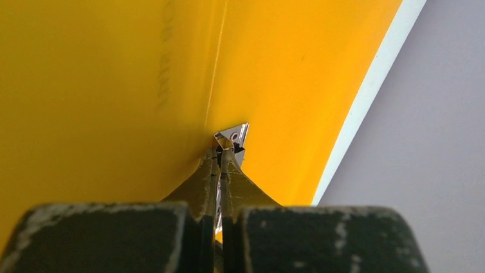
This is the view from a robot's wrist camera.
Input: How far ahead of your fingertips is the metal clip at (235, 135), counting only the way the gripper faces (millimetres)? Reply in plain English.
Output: Moving straight along its axis, the tool tip reaches the level of the metal clip at (235, 135) after 15 millimetres.
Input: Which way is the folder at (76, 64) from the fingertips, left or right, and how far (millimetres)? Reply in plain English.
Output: Relative to the jaws, the side-to-side position of the folder at (76, 64) is 41 millimetres to the left.
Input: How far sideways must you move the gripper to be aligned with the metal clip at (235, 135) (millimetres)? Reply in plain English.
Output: The arm's lateral step to align the jaws with the metal clip at (235, 135) is 9 millimetres to the right.
